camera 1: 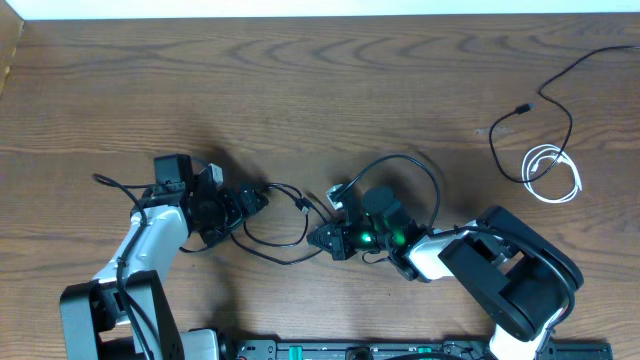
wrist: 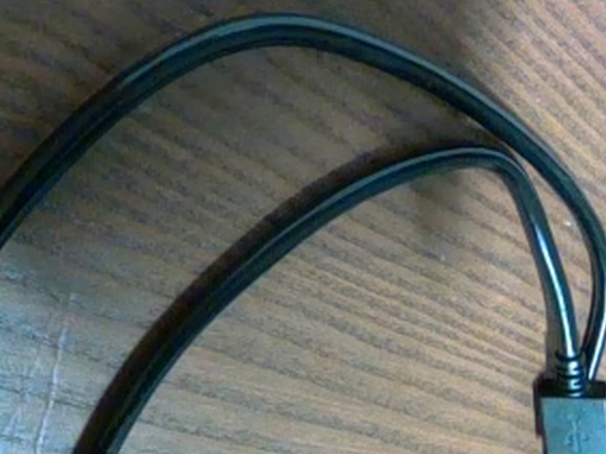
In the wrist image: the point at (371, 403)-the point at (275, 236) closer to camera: The point at (275, 236)
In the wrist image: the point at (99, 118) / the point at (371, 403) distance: 0.078 m
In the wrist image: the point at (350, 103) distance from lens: 0.111 m
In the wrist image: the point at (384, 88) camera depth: 0.115 m
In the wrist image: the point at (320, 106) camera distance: 0.108 m
